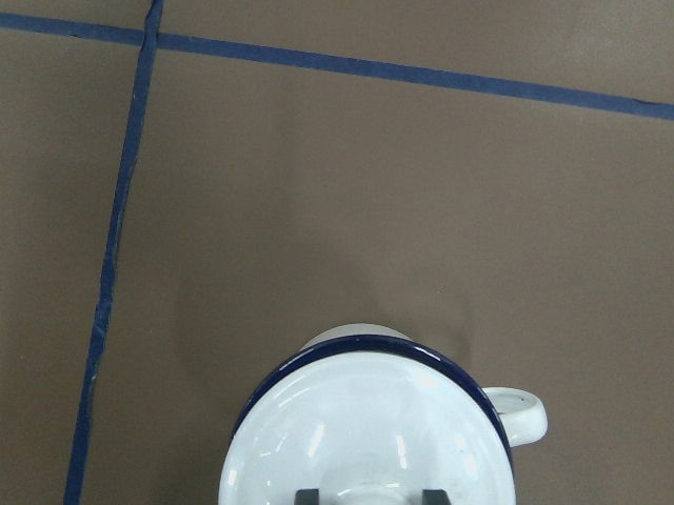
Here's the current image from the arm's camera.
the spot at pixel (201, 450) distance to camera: 29 centimeters.
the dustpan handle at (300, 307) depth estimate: Not in the image.
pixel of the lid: (368, 422)
